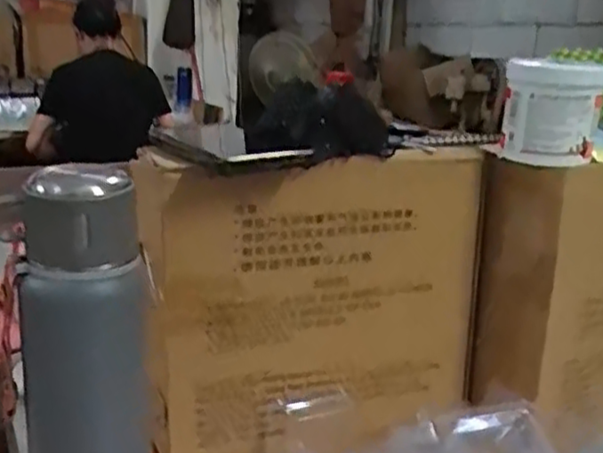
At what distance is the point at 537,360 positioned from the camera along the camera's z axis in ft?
2.010

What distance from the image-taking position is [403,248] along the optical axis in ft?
1.987

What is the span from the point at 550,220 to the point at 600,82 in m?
0.115

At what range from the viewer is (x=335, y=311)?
0.596 meters

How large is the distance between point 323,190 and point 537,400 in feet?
0.879

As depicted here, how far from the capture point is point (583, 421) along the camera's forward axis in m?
0.640

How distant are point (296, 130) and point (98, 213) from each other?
0.202 meters

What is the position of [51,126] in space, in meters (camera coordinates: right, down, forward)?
(-0.975, -0.388, 2.765)

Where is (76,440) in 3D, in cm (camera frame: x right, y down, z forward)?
(-18.4, 17.5, 57.8)

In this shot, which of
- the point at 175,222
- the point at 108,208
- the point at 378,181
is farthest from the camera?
the point at 378,181

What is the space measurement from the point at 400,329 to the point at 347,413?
89mm

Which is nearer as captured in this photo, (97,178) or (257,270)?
(97,178)

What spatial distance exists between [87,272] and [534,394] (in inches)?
15.83

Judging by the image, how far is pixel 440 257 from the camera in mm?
623

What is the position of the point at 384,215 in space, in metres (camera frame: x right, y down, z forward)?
(0.069, -0.009, 0.590)

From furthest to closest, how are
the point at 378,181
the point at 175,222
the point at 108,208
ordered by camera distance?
the point at 378,181 > the point at 175,222 > the point at 108,208

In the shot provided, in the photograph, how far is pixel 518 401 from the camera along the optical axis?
60.7 centimetres

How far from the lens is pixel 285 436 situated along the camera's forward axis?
0.616m

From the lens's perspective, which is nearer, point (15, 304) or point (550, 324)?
point (15, 304)

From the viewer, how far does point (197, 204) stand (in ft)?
1.736

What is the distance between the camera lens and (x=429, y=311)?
63.7 centimetres

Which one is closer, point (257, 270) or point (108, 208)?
point (108, 208)

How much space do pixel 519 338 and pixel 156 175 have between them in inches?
13.53
